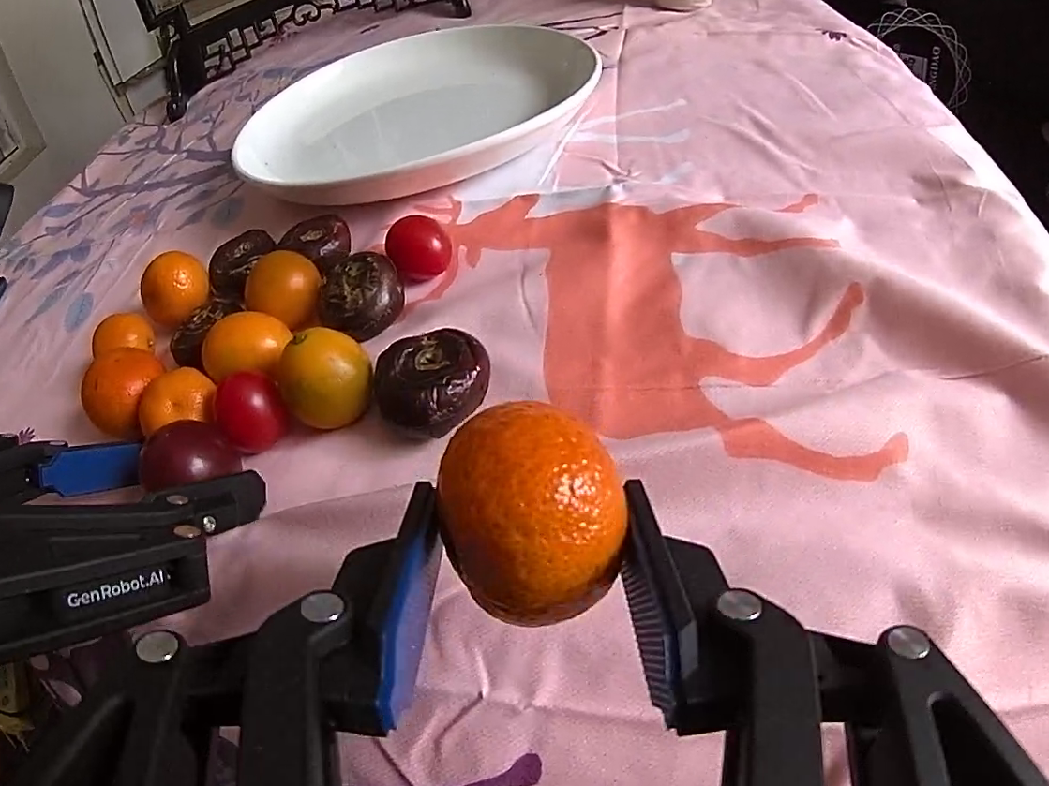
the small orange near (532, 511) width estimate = 1.3 in
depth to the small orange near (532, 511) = 3.8 in
